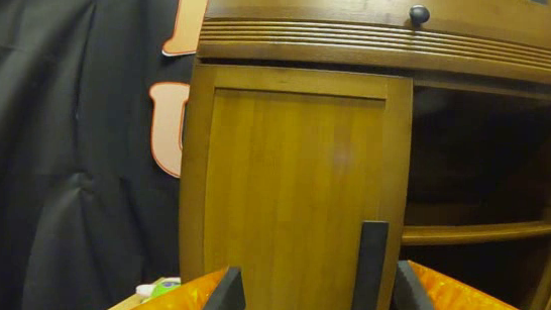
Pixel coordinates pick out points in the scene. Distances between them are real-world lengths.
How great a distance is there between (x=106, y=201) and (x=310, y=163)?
2.829ft

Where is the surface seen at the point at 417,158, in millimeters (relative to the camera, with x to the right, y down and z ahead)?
(314, 12, 668)

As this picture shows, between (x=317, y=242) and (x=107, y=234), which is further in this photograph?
(x=107, y=234)

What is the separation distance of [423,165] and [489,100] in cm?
32.8

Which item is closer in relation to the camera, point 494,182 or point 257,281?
point 257,281

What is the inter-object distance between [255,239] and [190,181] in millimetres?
115

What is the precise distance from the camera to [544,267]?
0.352m

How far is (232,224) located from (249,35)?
0.877 feet

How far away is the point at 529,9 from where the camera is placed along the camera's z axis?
0.308m

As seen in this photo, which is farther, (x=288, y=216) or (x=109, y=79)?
(x=109, y=79)

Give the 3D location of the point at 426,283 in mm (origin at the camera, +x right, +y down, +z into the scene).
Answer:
(65, 68, 124)

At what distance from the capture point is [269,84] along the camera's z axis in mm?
375

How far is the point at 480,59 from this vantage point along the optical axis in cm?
32.7

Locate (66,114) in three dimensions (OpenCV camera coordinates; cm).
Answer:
(-66.4, -12.2, 85.6)

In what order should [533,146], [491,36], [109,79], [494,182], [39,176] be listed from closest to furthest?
1. [491,36]
2. [533,146]
3. [494,182]
4. [39,176]
5. [109,79]

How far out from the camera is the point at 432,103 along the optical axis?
40.2 centimetres

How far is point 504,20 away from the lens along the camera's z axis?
12.52 inches

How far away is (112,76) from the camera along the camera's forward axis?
0.948 meters

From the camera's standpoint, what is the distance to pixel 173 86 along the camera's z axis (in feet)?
3.052

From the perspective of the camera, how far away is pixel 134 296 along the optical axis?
0.731 m

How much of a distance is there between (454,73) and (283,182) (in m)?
0.259

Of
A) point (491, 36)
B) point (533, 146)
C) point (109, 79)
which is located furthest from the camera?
point (109, 79)

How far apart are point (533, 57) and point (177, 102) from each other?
0.893 metres
